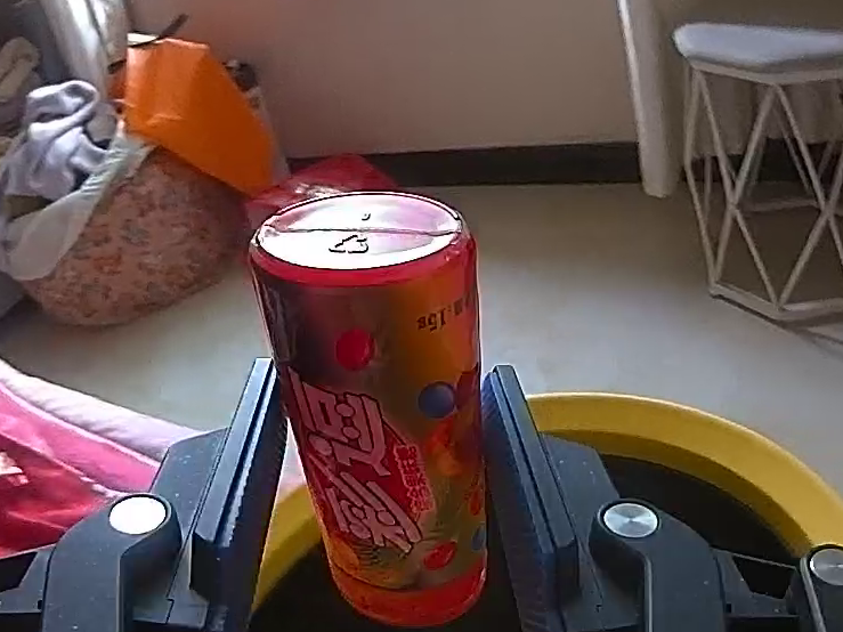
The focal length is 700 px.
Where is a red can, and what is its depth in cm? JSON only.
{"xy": [379, 399], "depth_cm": 10.2}
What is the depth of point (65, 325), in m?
1.643
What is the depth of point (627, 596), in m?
0.068
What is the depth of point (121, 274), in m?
1.514
